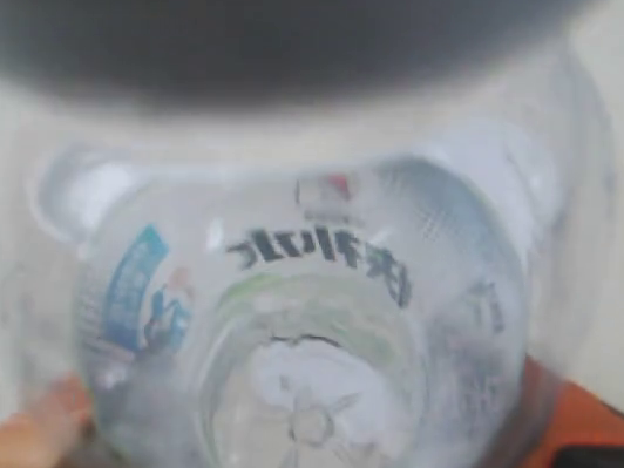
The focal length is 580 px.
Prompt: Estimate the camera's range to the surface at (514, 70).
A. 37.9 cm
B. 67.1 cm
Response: A

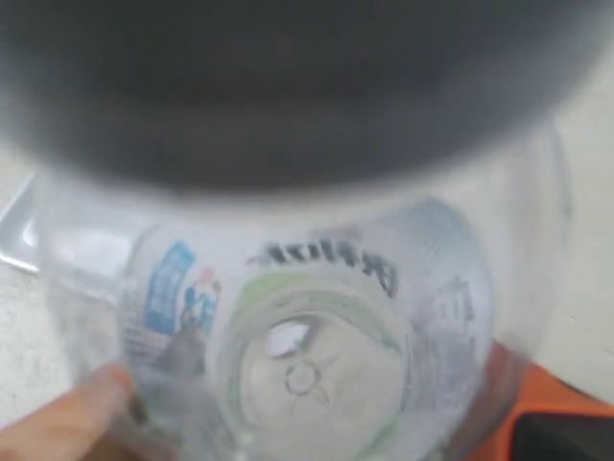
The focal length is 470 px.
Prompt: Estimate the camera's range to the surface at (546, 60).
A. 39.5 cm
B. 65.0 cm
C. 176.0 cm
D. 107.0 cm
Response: A

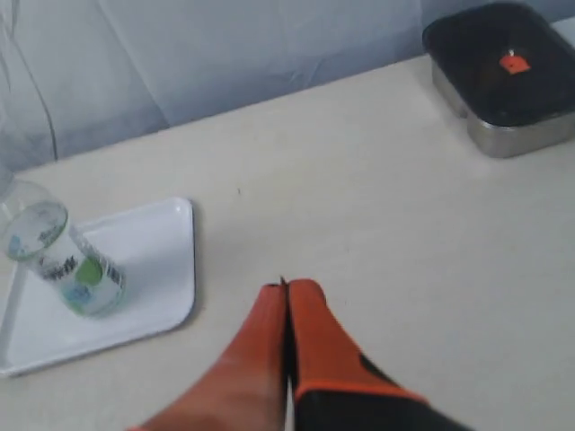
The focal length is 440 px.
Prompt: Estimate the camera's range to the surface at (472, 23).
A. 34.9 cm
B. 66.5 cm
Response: B

